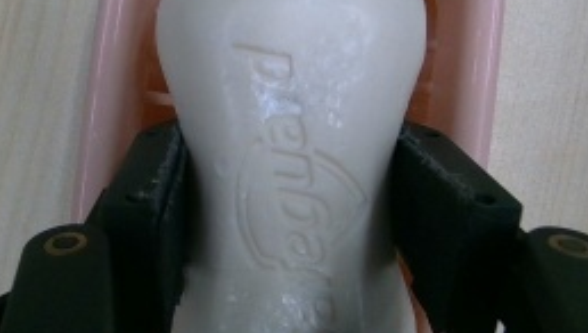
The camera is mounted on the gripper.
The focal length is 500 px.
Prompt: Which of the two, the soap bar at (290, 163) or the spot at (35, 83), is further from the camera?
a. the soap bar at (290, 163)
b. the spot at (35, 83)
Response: b

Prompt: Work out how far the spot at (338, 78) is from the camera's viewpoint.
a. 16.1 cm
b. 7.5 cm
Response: b

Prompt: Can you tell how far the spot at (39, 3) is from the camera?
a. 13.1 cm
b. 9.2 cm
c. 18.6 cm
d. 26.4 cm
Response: a

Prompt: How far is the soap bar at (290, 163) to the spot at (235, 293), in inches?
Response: 0.8 in

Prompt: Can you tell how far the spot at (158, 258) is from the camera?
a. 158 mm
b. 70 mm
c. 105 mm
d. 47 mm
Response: b

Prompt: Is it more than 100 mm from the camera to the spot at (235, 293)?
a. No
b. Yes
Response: a

